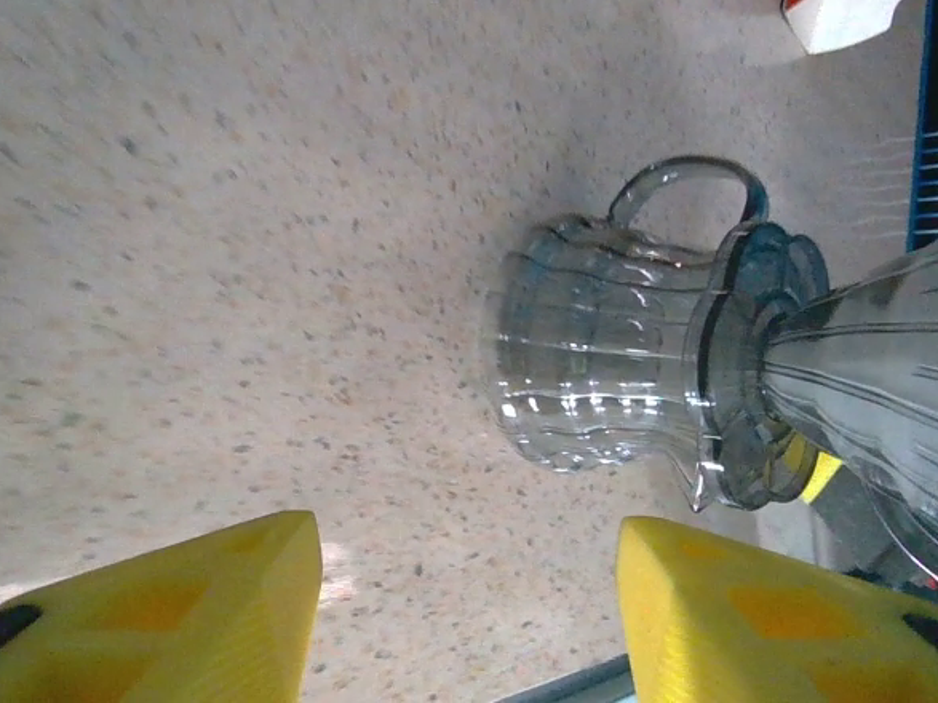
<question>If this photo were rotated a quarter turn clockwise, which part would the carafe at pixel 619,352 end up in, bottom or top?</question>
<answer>bottom</answer>
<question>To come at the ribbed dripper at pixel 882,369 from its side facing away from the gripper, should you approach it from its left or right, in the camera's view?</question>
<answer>right</answer>
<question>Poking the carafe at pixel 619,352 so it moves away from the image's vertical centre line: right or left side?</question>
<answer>left</answer>
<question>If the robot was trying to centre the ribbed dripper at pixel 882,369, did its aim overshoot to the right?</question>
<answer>no</answer>
